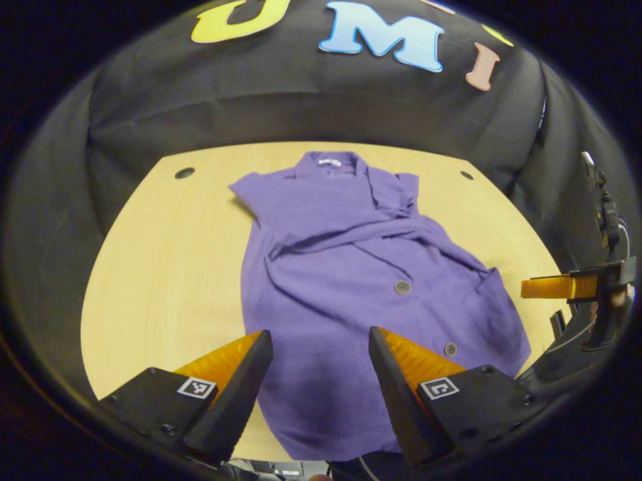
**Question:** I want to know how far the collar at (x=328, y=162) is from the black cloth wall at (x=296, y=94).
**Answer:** 0.271 metres.

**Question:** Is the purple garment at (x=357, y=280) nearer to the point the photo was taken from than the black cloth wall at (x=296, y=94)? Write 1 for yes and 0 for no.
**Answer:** 1

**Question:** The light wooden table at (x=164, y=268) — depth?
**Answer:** 0.278 metres.

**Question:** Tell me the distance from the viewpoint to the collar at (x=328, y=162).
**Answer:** 0.492 metres.

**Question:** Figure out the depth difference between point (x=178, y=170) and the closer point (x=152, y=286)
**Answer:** 0.227 metres.

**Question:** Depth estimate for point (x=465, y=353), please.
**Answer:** 0.215 metres.

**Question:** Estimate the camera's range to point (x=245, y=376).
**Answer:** 0.080 metres.

